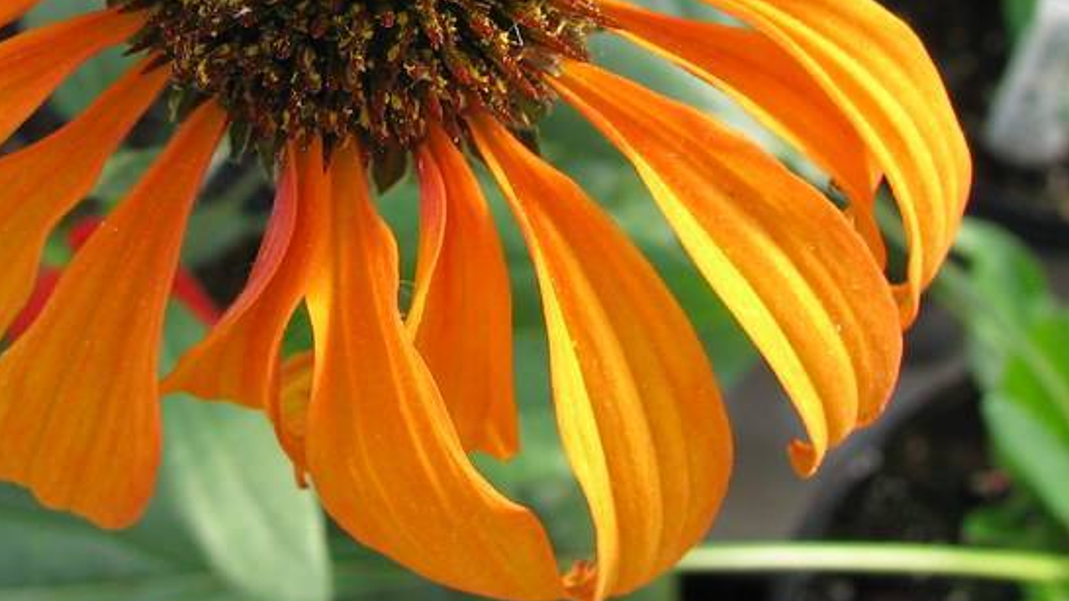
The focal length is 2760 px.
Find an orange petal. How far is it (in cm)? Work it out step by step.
Position in the image: (617, 378)
Edges: (494, 122), (674, 562)
Apparent size = sqrt((674 - 494)**2 + (562 - 122)**2) = 475 px
Physical size ~ 3.2 cm
Depth = focal length * physical size / apparent size = 2760 * 3.2 / 475 = 18.6 cm
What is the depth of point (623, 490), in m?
0.183
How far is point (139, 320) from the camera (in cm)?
19.3
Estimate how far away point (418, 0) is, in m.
0.206
